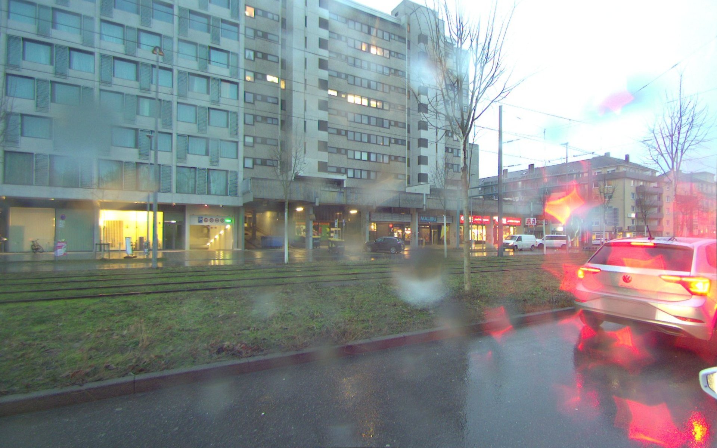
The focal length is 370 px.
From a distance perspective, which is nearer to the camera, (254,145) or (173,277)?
(173,277)

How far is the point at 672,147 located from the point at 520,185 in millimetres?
24618

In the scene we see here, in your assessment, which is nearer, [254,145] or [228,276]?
[228,276]

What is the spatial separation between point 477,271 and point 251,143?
42.6 m

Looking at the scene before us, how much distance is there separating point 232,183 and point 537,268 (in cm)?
2979

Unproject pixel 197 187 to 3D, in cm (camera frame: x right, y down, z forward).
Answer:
(-1525, -349, 3418)

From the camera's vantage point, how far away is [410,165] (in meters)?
61.7

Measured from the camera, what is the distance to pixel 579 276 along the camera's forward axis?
18.3 ft

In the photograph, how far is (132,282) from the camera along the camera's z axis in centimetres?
902

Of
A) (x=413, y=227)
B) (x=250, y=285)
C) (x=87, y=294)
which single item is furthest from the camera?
(x=413, y=227)

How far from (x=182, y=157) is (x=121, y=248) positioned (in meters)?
9.31

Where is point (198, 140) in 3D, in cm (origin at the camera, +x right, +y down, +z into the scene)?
(-1586, -809, 3590)

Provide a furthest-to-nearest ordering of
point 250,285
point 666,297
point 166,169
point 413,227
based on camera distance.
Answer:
1. point 413,227
2. point 166,169
3. point 250,285
4. point 666,297

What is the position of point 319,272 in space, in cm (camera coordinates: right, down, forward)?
(-133, 139, 1163)

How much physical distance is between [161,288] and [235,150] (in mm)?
30638

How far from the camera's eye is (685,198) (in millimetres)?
44223

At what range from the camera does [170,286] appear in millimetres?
8290

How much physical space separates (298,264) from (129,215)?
26.4 meters

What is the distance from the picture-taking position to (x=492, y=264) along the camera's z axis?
15.0 m

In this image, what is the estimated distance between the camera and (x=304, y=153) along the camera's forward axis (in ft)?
162

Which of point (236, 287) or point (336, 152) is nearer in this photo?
point (236, 287)

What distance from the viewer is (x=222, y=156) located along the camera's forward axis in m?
35.3

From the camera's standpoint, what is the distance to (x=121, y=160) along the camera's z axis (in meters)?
31.3
